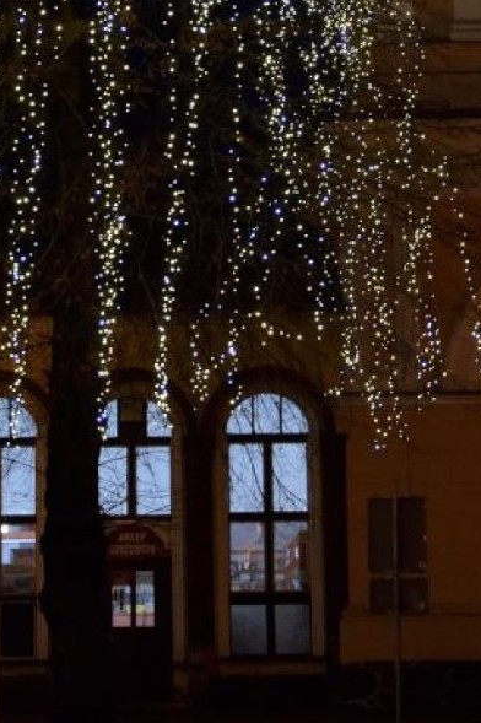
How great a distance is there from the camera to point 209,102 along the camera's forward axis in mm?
24006

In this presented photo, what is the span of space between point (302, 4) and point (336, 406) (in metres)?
8.74

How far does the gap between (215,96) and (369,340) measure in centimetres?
818

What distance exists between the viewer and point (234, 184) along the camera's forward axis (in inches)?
950

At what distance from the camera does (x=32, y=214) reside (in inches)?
938

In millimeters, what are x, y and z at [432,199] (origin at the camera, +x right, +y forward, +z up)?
(2249, 28421, 1898)

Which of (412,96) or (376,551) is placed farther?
(412,96)

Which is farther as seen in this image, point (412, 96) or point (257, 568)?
point (257, 568)

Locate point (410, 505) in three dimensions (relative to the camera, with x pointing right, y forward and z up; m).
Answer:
(1.68, 24.17, -1.42)

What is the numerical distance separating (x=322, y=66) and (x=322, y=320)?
4.38 meters

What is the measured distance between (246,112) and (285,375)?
9474 mm

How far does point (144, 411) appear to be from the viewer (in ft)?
121

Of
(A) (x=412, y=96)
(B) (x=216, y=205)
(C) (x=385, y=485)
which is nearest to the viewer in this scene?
(B) (x=216, y=205)

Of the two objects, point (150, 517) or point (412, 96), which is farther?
point (150, 517)

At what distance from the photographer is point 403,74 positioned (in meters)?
30.5

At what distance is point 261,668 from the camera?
3598 cm

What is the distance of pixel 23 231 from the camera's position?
23.7 meters

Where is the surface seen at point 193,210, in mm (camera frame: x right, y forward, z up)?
(-467, 23977, 1496)

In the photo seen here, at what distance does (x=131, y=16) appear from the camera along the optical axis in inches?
945

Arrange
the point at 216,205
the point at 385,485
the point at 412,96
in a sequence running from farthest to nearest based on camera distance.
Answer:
the point at 385,485 → the point at 412,96 → the point at 216,205

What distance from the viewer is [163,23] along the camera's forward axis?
24.5 metres

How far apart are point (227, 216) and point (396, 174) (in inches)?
133

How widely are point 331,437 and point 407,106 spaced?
30.2ft
